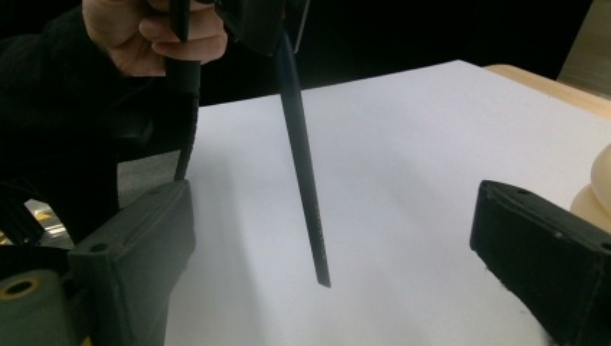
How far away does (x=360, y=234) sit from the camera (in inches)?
10.56

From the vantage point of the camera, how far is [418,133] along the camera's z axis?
1.294ft

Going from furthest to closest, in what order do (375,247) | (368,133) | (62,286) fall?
(368,133), (375,247), (62,286)

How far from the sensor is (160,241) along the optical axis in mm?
74

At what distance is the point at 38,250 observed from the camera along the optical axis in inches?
11.89

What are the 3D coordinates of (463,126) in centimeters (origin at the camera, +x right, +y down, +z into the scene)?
(20.1, -5.8, 39.6)

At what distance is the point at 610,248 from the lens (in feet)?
0.200

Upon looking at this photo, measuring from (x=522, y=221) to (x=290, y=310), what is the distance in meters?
0.178

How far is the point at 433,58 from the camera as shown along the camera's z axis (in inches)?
36.81

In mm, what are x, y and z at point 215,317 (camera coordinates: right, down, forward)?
(-63, 103, 219)

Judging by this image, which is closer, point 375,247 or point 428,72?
point 375,247

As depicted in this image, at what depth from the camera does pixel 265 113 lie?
49.0 centimetres

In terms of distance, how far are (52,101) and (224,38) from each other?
173 mm

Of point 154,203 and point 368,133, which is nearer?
point 154,203

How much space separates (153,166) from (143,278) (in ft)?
6.165

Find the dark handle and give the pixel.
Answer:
(303, 165)

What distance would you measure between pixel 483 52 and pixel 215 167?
3.236 ft

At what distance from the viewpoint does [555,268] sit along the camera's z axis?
6.8 centimetres
